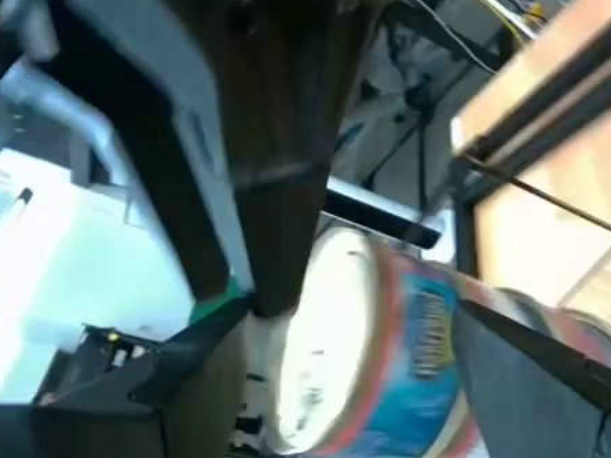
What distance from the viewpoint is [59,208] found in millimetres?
3921

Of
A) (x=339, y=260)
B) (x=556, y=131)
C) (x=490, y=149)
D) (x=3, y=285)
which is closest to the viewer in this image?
(x=339, y=260)

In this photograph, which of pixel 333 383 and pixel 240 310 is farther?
pixel 333 383

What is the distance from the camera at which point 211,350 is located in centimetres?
7.4

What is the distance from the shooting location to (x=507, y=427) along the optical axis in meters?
0.079

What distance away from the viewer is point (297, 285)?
116mm

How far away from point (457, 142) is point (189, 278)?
57.0 cm

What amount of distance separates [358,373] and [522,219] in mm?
379

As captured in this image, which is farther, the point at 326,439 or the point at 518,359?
the point at 326,439

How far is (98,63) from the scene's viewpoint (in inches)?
4.80

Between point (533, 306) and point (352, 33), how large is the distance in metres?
0.136

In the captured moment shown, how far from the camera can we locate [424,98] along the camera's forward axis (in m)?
2.759

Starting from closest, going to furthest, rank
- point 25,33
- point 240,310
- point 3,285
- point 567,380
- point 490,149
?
point 567,380
point 240,310
point 25,33
point 490,149
point 3,285

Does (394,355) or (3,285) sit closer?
(394,355)

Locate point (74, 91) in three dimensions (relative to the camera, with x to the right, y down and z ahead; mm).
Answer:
(-60, -36, 118)

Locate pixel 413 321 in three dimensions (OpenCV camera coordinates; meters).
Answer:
(0.035, 0.030, 0.143)

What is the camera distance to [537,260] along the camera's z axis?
0.411m

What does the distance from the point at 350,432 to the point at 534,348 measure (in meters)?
0.080

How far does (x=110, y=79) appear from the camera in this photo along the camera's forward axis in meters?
0.123

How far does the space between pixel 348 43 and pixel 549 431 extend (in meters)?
0.088

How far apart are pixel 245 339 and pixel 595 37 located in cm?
48.3

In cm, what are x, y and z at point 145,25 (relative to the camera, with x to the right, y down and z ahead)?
(-3.0, -3.8, 8.3)

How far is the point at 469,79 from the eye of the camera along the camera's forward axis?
2.392m
